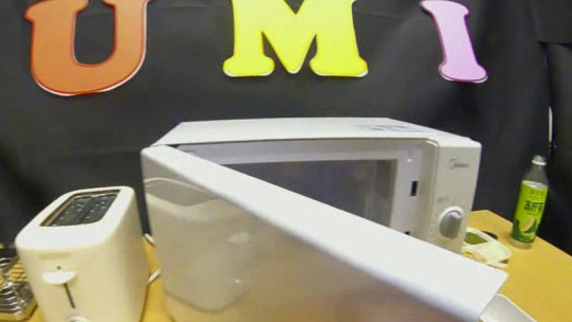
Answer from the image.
Could you check if pixel (76,151) is closer to the camera than 1 meter? Yes.
Are the camera and pixel (434,263) separated by more than 0.06 meters? Yes.
What is the depth value of pixel (368,56)? 0.850 meters or so.
does pixel (200,105) sit further than 0.46 meters away from the lens Yes.
How far does the camera sit from pixel (265,280)? I'd say 0.173 meters.
Could you estimate how far pixel (466,33) is from the camera? Looks like 0.849 meters.
Camera distance of pixel (492,30)? Roughly 0.833 meters.
